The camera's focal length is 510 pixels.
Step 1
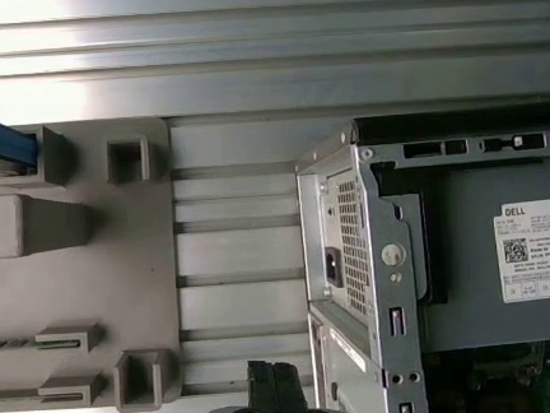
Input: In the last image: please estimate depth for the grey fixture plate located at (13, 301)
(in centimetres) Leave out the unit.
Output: 34.9
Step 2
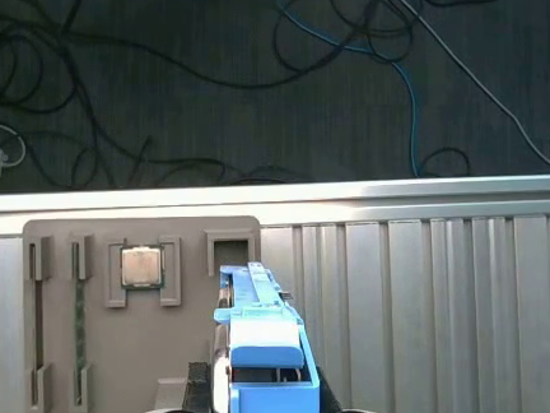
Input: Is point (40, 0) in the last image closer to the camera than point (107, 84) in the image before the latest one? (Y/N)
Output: N
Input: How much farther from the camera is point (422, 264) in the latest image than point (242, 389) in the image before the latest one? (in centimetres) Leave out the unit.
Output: 9.5
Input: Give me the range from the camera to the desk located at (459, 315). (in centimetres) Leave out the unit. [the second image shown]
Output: 46.9
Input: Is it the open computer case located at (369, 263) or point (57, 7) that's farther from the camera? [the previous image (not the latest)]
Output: point (57, 7)
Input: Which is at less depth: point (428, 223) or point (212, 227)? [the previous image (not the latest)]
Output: point (428, 223)
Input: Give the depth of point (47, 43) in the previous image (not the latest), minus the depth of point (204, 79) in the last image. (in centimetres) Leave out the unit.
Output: -85.7
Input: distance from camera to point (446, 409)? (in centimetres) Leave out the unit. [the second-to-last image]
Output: 36.5
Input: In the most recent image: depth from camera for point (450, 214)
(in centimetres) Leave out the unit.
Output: 46.8
